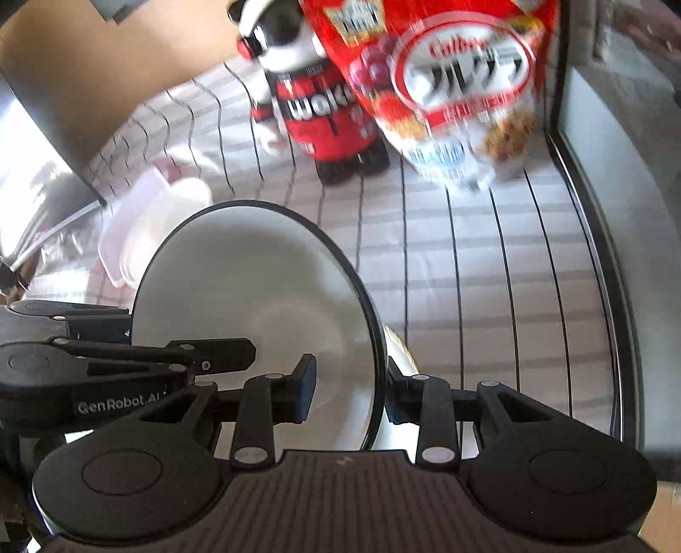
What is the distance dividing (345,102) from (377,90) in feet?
0.130

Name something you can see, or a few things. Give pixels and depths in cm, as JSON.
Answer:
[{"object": "bowl", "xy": [256, 277], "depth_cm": 15.0}]

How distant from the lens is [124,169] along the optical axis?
42.3cm

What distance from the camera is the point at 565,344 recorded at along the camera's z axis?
216mm

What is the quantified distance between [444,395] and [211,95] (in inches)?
17.74

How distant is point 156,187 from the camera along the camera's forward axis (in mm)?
425

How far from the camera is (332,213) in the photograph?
35.3 cm

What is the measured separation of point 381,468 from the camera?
50 mm

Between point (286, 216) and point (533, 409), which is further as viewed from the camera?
point (286, 216)

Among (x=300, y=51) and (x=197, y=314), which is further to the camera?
(x=300, y=51)

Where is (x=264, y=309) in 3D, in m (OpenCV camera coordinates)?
(-0.040, 0.015, 0.156)

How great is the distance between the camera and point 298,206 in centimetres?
37.3

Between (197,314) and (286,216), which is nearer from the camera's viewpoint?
(286,216)

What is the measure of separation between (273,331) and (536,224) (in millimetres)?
267

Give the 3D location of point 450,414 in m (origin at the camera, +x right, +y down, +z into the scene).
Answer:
(0.026, 0.033, 0.070)

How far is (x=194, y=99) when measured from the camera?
1.166 feet

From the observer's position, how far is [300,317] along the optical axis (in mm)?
149

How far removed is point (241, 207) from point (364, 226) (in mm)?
218
